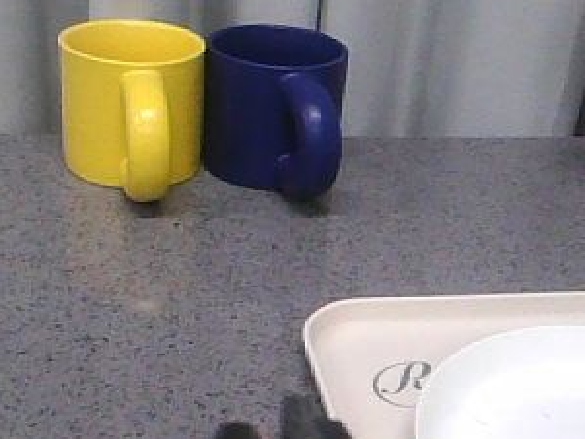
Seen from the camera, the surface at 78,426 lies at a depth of 38.2 centimetres.
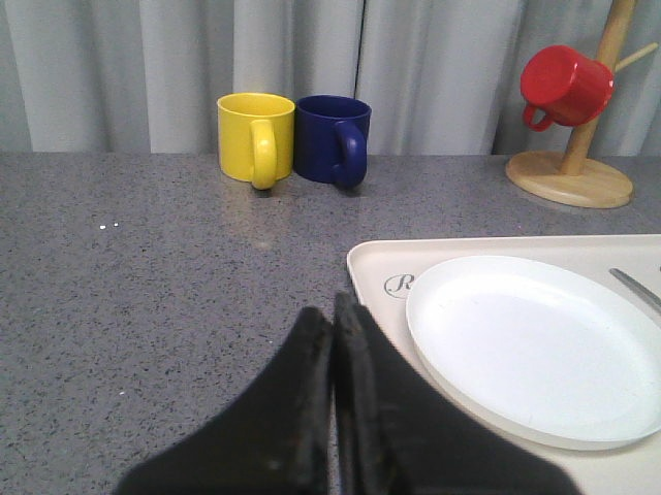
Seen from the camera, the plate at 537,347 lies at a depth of 37.2 centimetres.
